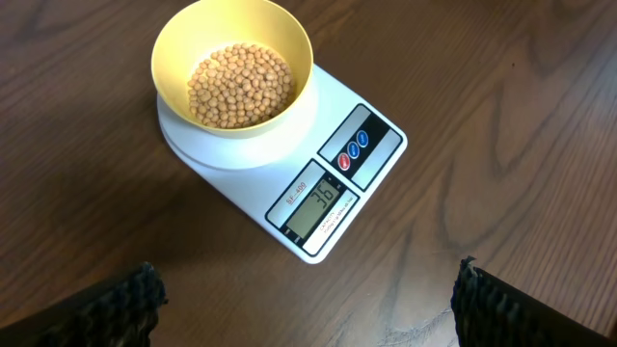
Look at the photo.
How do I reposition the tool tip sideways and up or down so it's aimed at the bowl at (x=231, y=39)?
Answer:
left 7.0 centimeters; up 5.8 centimeters
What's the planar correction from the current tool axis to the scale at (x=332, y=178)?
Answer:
right 1.9 centimeters; down 5.4 centimeters
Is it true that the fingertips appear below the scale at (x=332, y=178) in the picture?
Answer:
yes
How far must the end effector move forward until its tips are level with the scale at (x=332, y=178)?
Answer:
around 17.8 centimeters
